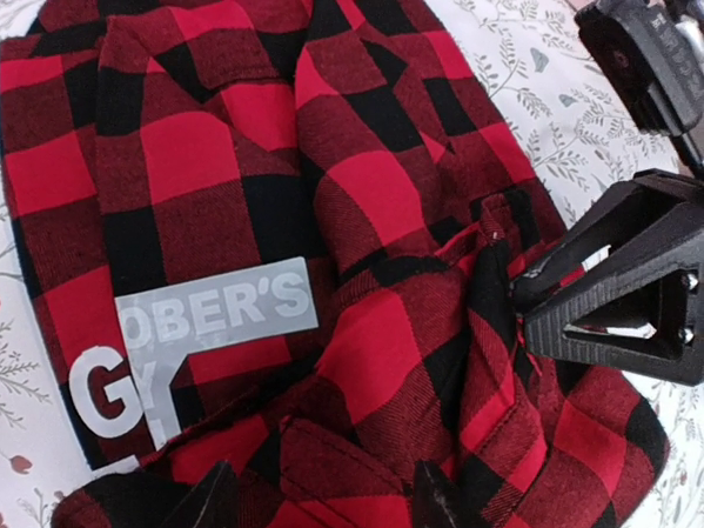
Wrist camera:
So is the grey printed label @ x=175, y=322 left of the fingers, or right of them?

Left

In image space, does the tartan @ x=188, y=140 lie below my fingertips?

No

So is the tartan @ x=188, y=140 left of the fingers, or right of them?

Left

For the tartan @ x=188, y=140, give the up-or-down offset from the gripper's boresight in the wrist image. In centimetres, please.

Up: 7.3 cm

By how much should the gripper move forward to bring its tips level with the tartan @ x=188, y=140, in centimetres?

9.3 cm

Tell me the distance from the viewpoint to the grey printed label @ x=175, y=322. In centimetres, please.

14.6 cm

